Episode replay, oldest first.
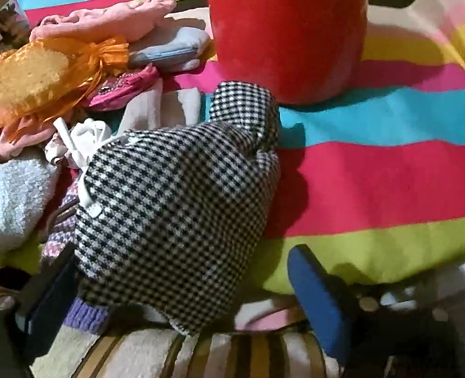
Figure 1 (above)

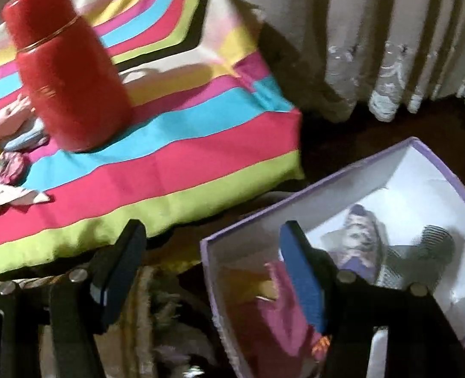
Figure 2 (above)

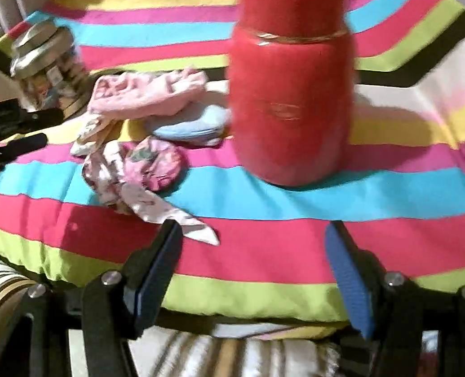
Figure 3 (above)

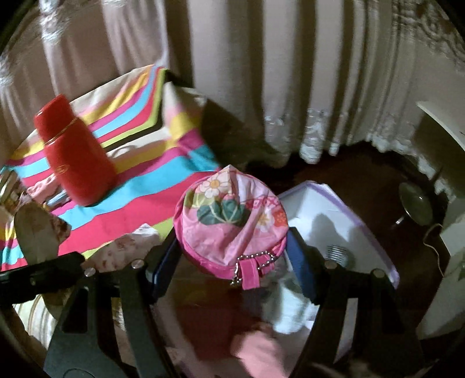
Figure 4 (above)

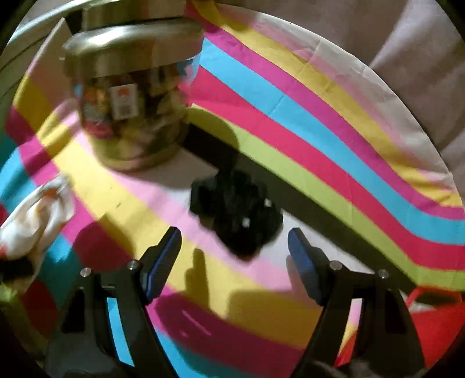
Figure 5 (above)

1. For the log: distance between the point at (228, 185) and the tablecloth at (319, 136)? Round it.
23 cm
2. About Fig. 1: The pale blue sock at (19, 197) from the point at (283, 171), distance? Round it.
20 cm
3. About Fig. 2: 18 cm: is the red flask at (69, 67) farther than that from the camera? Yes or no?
yes
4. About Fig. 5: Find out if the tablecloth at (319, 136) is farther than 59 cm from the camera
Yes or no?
no
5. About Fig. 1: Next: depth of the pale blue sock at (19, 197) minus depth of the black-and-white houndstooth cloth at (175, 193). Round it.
6 cm
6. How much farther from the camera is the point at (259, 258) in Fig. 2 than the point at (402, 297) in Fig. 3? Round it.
25 cm
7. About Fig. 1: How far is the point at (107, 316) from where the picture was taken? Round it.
14 cm
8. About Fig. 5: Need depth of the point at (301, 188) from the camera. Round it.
22 cm
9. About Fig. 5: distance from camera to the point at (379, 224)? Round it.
24 cm
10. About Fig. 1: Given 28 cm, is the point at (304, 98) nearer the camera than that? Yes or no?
yes
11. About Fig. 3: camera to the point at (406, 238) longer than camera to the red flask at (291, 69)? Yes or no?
yes
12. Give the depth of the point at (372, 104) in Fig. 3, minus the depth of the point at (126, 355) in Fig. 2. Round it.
19 cm
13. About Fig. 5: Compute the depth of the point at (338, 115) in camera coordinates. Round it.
29 cm
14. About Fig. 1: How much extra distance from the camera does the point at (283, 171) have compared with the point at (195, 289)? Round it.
7 cm
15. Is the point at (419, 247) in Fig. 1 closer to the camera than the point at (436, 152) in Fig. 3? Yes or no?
yes
